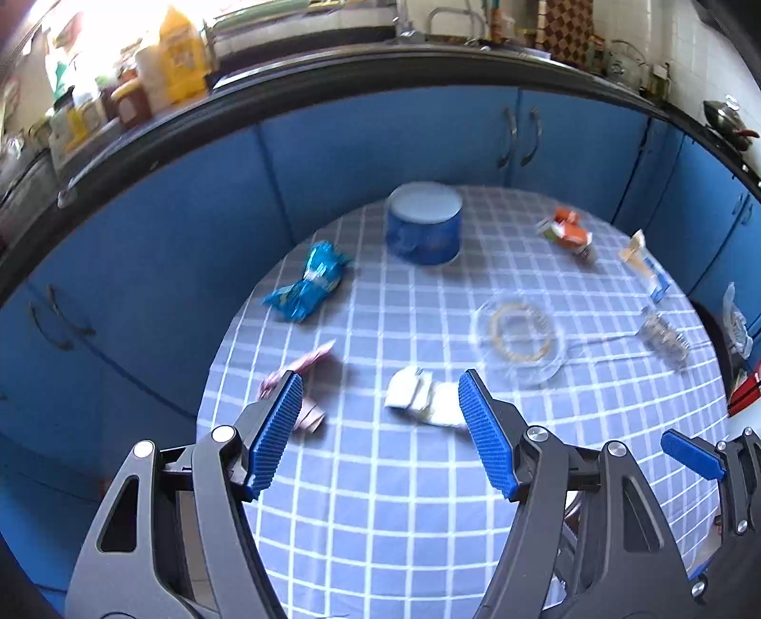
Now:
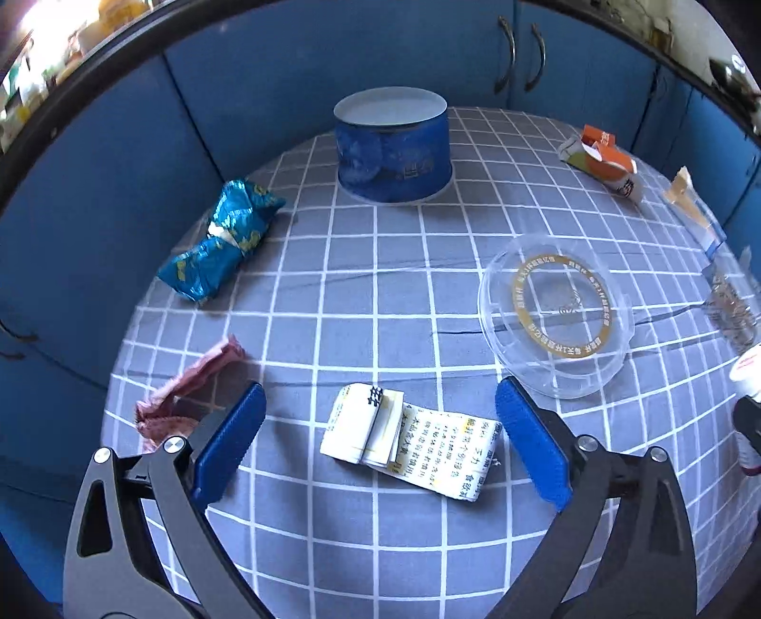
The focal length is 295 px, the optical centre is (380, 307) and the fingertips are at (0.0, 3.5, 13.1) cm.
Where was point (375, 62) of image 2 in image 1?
[409, 149]
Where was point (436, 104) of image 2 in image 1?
[454, 203]
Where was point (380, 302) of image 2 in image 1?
[416, 327]
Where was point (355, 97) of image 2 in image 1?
[399, 191]
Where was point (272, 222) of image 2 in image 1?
[344, 272]
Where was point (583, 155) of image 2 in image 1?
[551, 232]
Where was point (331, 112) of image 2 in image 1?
[380, 195]
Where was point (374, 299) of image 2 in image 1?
[412, 325]
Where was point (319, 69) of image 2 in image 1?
[369, 156]
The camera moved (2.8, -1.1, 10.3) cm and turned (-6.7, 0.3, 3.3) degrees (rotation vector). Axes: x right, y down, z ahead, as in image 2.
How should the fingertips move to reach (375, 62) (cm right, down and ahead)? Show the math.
Match in image 1: (409, 149)
Lens distortion: too large to triangulate
Depth by eye ≈ 19.8 cm
Right of the camera ≈ -0.4 cm
Down from the camera ≈ -22.3 cm
Offset = (right, down, depth) - fingertips = (-0.4, -22.3, 19.8) - (0.0, 3.5, 13.1) = (-0.4, -25.8, 6.7) cm
Would closing now pinch that exact spot? no
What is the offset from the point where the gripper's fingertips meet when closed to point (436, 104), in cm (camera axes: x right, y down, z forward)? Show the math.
Match in image 1: (454, 203)
Lens distortion: too large to triangulate
Depth by eye ≈ 14.0 cm
Right of the camera ≈ 3.3 cm
Down from the camera ≈ -11.8 cm
Offset = (right, down, depth) - fingertips = (3.3, -11.8, 14.0) - (0.0, 3.5, 13.1) = (3.3, -15.3, 0.9) cm
Would closing now pinch that exact spot? no
